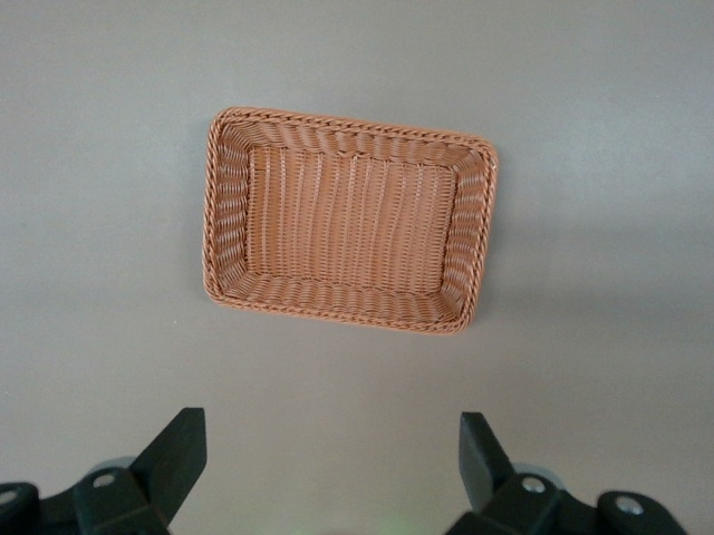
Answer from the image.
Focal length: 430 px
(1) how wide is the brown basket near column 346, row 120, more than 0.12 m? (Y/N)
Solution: Y.
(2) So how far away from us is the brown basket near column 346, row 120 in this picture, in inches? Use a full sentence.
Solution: Looking through the camera, the brown basket near column 346, row 120 is about 19.7 in away.
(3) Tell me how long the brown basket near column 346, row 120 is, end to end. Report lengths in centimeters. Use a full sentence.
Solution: Measured end to end, the brown basket near column 346, row 120 is approximately 34.2 cm.
